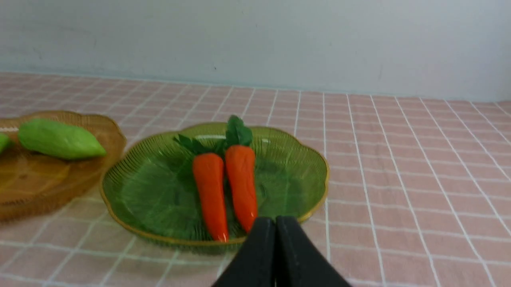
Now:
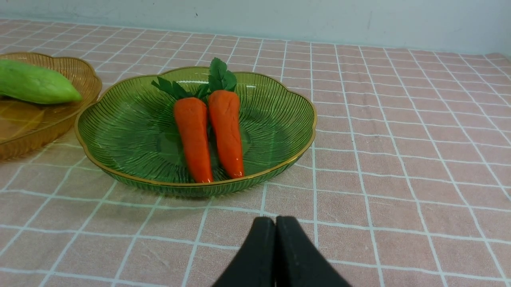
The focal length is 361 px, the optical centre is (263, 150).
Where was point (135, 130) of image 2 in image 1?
[155, 184]
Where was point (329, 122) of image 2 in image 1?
[341, 174]
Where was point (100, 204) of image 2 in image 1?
[120, 259]
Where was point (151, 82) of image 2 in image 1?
[172, 138]
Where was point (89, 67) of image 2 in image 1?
[114, 124]
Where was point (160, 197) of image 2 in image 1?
[177, 252]
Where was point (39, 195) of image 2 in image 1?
[63, 249]
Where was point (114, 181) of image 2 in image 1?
[134, 236]
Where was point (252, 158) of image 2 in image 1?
[267, 212]
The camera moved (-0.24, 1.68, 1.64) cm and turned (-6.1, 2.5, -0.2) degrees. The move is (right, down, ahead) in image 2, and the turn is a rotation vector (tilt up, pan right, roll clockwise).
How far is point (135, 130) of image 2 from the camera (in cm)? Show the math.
Same point in image 1: (155, 184)
Lens distortion: small
With the camera's turn undone = (155, 184) rotated by (6.1, -2.5, 0.2) degrees = (138, 145)
Shift in y = 145 − 130 = 15 px
Pixels from centre = 145 − 150 = -5 px
Depth = (focal length × move down − pixels from centre × move ahead) / shift = (361 × 1.68 − (-5) × 1.64) / 15 = (606.48 − (-8.2)) / 15 = 614.68 / 15 = 41.0 cm
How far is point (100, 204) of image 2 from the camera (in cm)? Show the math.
Same point in image 1: (120, 259)
Lens distortion: small
With the camera's turn undone = (120, 259) rotated by (6.1, -2.5, 0.2) degrees = (105, 219)
Shift in y = 219 − 204 = 15 px
Pixels from centre = 219 − 150 = 69 px
Depth = (focal length × move down − pixels from centre × move ahead) / shift = (361 × 1.68 − 69 × 1.64) / 15 = (606.48 − 113.16) / 15 = 493.32 / 15 = 32.9 cm
